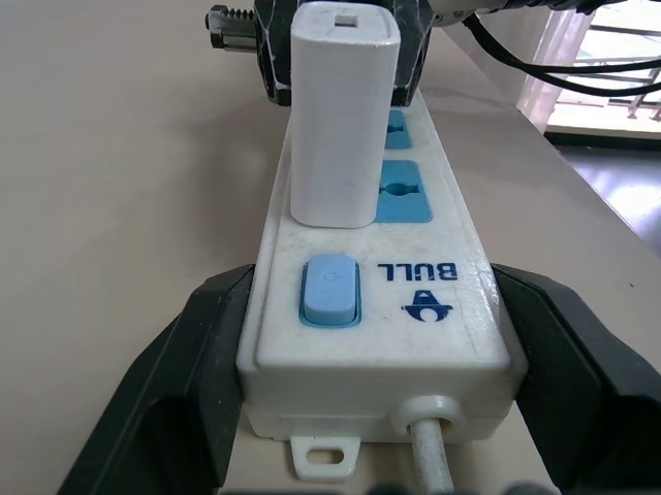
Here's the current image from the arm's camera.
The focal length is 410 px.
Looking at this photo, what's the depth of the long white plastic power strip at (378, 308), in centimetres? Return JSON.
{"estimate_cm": 8.7}
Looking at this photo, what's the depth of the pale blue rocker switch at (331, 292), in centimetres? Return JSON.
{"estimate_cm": 8.6}
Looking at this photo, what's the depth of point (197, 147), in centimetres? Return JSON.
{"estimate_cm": 19.1}
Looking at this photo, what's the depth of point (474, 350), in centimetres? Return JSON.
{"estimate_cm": 7.8}
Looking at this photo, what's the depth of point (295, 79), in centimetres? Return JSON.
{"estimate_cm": 8.3}
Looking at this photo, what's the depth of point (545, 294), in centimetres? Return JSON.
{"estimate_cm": 7.7}
